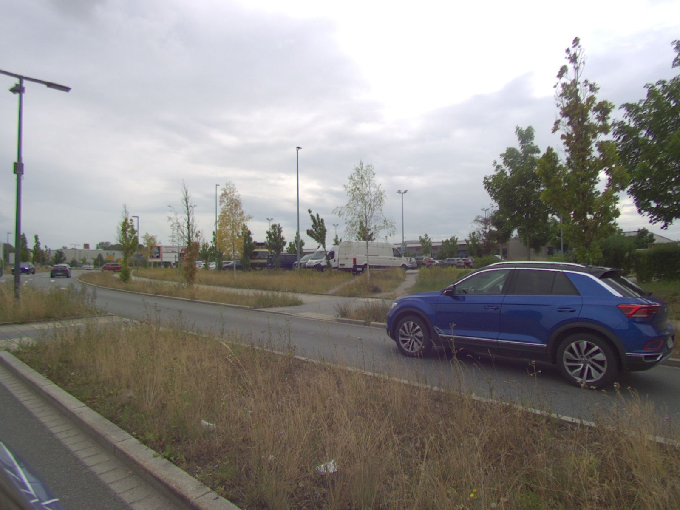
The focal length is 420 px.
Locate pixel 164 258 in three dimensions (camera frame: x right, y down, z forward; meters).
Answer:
(-31.34, 0.60, 76.66)

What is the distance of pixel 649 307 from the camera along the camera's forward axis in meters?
4.74

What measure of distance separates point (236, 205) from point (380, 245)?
37.5 ft

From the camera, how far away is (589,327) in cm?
510

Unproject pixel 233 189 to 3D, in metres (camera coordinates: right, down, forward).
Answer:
(-7.89, -4.72, 31.66)

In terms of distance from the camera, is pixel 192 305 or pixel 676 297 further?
pixel 192 305

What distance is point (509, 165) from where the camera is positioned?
16.2 metres

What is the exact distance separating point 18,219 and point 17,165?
5.34 feet

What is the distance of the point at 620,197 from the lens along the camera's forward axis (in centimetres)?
855

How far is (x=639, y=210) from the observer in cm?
1260

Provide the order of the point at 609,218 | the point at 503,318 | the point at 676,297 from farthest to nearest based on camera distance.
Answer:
the point at 609,218 → the point at 503,318 → the point at 676,297

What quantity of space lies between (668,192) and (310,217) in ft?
72.2

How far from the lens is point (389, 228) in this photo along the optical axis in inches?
848

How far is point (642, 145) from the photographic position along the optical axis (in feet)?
45.1

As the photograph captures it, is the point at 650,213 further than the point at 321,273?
No

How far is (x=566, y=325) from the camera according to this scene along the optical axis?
5280mm

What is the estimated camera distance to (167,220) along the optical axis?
138 feet

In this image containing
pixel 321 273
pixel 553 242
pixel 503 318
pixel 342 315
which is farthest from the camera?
pixel 553 242

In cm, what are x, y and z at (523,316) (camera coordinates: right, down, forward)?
(248, 81, 565)

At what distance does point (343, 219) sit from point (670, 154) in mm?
14072

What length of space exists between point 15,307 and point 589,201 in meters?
13.7

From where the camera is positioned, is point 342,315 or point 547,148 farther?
point 342,315

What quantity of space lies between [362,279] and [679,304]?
23055 millimetres
